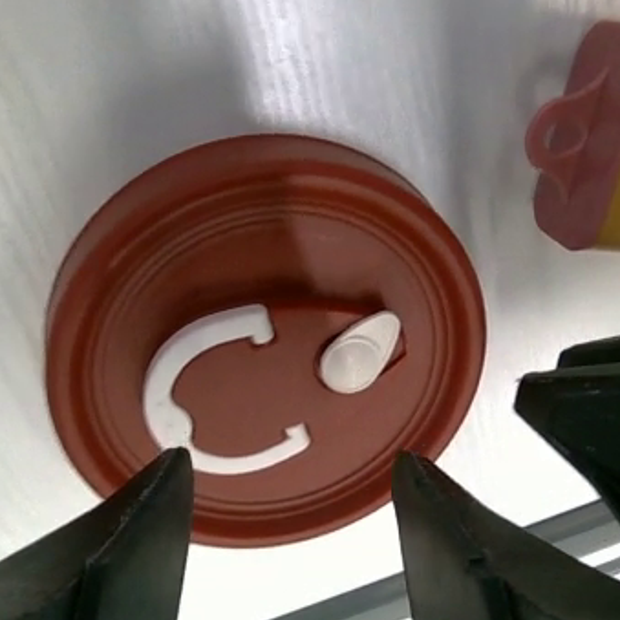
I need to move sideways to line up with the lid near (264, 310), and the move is 0.8 centimeters to the left.
